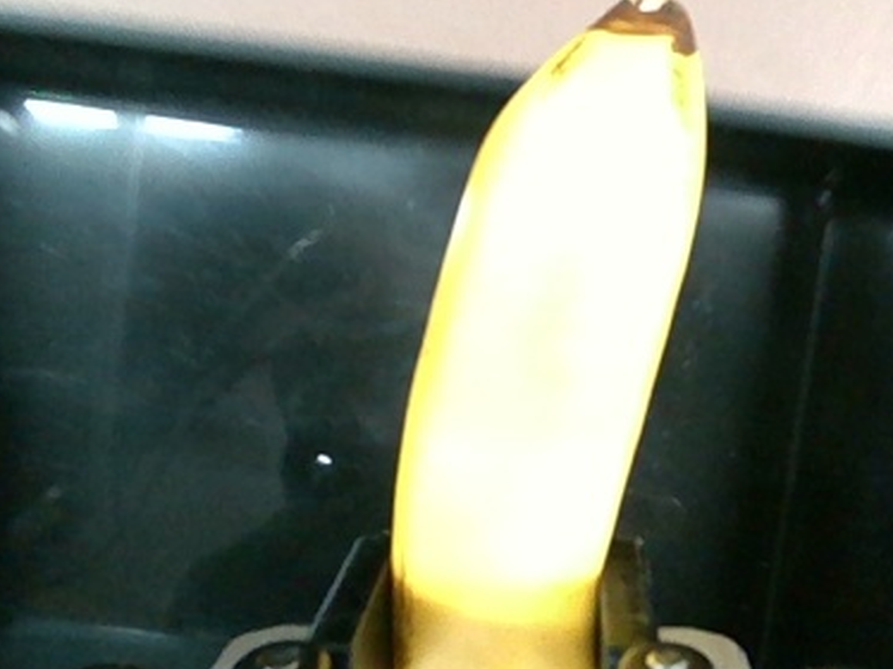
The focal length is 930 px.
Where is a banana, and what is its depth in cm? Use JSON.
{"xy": [547, 361], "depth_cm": 12.5}
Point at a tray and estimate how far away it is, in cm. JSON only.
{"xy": [72, 314], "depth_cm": 29.1}
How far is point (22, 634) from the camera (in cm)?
30.0
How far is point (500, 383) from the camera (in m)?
0.127
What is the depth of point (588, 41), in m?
0.123
